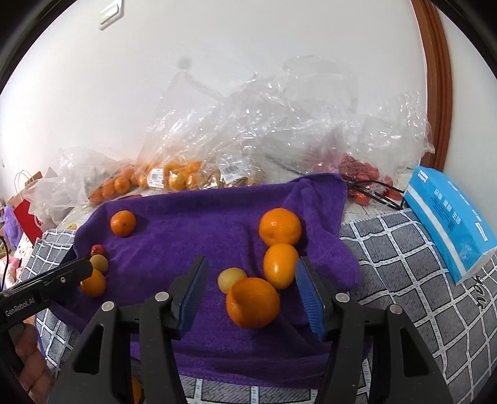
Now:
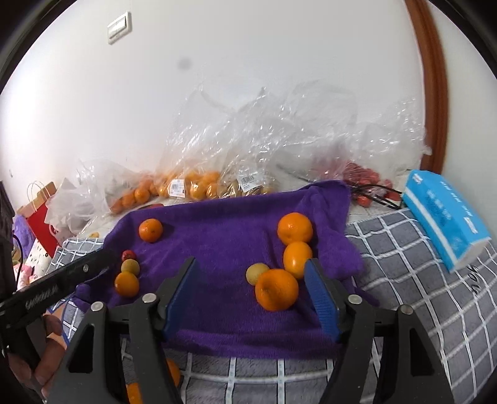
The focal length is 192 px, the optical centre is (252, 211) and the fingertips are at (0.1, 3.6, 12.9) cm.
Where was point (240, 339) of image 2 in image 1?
[209, 358]
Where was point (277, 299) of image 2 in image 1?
[251, 315]
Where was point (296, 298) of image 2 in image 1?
[277, 313]
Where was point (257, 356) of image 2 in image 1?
[226, 380]
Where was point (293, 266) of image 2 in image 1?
[274, 273]
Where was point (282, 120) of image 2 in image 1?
[271, 101]
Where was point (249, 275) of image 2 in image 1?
[221, 281]
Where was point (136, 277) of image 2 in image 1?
[103, 275]
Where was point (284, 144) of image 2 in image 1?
[272, 130]
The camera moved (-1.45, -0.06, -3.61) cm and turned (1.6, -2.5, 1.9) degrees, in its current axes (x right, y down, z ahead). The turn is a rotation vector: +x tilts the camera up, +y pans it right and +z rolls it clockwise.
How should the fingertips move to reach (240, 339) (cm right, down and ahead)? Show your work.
In image 1: (209, 358)
Lens distortion: too large to triangulate
Depth: about 12.0 cm
Right of the camera: about -0.8 cm
Down from the camera: about 9.5 cm
From the fingertips = (right, down, depth) - fingertips = (-0.8, 9.5, 12.0) - (0.1, 3.6, 12.9) = (-0.9, 5.9, -0.9) cm
Would the fingertips close on that exact spot? no
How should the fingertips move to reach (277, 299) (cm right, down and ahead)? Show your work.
In image 1: (251, 315)
Lens distortion: too large to triangulate
Depth: about 15.2 cm
Right of the camera: about 2.2 cm
Down from the camera: about 7.5 cm
From the fingertips = (right, down, depth) - fingertips = (2.2, 7.5, 15.2) - (0.1, 3.6, 12.9) = (2.1, 3.9, 2.3) cm
Would the fingertips close on that exact spot? no
